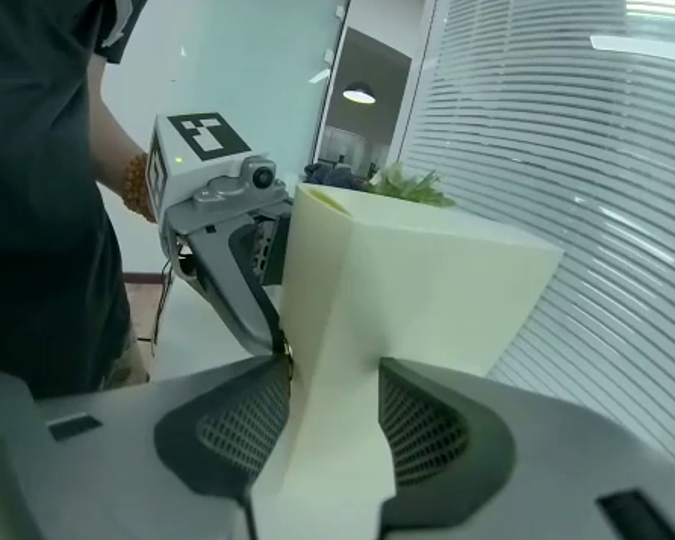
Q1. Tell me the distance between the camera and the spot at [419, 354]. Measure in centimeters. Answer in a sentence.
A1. The spot at [419, 354] has a depth from the camera of 11.8 cm.

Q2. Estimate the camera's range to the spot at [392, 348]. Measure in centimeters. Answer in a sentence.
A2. The spot at [392, 348] has a depth from the camera of 11.1 cm.

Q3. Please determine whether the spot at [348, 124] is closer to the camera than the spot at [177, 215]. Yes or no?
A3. no

